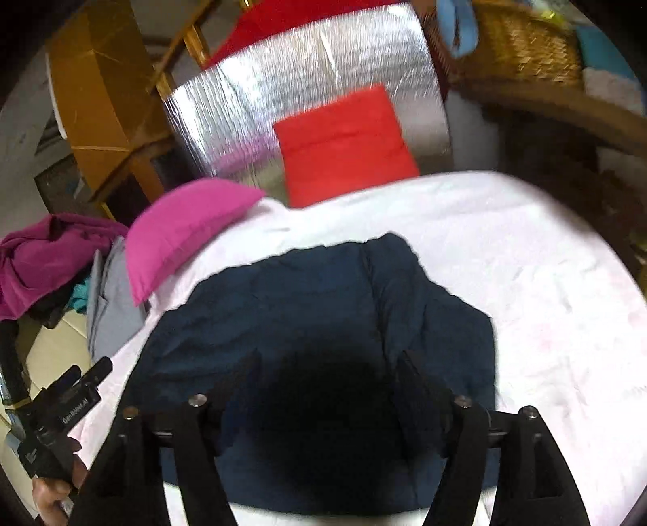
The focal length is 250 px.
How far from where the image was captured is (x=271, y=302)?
0.972 ft

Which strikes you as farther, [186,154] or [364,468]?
[186,154]

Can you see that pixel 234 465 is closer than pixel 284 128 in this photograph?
Yes

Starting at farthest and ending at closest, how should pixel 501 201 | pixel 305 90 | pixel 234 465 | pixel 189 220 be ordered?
1. pixel 305 90
2. pixel 189 220
3. pixel 501 201
4. pixel 234 465

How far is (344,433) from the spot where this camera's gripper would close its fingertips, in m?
0.085

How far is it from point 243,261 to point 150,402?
38.3cm

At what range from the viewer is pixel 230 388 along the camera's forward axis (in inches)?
3.27

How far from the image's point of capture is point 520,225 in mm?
338

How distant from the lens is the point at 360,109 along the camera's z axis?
669 mm

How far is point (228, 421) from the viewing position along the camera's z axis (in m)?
0.072

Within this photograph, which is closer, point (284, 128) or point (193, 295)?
point (193, 295)

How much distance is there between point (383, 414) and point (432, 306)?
0.389 feet

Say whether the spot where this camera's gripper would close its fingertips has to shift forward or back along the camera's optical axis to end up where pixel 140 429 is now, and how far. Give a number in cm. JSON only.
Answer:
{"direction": "back", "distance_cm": 7.5}

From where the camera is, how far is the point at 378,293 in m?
0.270

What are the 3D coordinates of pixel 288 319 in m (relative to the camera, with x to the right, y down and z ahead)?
(-0.043, 0.039, 0.274)

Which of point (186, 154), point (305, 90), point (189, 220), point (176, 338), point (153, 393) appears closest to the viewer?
point (153, 393)

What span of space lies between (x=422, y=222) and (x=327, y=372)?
0.346m

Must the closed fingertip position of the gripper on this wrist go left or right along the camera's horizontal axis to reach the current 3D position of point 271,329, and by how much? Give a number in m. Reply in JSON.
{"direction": "left", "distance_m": 0.064}

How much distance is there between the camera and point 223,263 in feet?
1.841

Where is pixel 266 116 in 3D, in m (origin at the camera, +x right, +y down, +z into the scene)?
(-0.229, -0.629, 0.759)

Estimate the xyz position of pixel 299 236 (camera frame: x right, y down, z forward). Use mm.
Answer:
(-65, -110, 558)

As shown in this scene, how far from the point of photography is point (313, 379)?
212 mm

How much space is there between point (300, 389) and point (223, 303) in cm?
17.6

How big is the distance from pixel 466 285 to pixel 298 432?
0.273m

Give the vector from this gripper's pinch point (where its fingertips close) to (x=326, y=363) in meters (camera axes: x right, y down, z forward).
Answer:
(-0.002, 0.036, 0.094)

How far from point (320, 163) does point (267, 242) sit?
325mm

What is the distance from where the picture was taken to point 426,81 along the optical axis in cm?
59.5
